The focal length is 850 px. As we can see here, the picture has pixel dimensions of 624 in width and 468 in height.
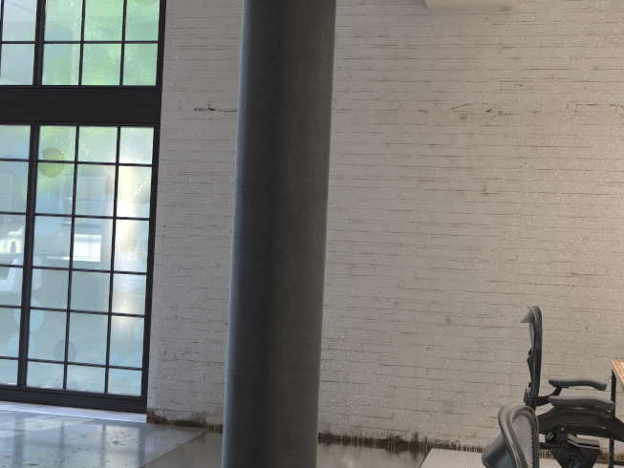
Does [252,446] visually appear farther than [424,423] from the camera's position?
No

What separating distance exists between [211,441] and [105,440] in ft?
2.26

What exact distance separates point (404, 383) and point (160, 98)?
2.85m

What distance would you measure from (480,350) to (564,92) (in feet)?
5.94

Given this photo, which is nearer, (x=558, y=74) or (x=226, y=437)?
(x=226, y=437)

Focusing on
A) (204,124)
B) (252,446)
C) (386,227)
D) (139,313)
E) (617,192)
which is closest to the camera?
(252,446)

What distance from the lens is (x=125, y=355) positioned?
22.0 ft

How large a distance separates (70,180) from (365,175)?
2487 mm

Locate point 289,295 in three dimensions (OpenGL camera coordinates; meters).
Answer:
(-0.12, -0.33, -4.56)

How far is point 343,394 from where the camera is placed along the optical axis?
232 inches

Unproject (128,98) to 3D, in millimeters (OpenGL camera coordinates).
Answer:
(-1417, 1050, -6666)

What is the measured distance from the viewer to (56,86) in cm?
683

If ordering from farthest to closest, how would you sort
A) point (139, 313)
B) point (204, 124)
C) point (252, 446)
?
point (139, 313) → point (204, 124) → point (252, 446)

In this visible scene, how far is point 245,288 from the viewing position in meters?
4.61

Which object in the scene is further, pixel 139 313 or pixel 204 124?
pixel 139 313

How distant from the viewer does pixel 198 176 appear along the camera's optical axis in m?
6.22

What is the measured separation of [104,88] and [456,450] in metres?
3.81

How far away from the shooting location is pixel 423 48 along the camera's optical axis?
18.9ft

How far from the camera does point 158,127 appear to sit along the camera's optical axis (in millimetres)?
6592

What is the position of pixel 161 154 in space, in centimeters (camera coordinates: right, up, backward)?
(-110, 59, -630)

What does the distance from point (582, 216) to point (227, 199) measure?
2.48 m

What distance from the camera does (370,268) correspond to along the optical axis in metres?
5.86

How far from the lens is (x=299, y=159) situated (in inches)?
180
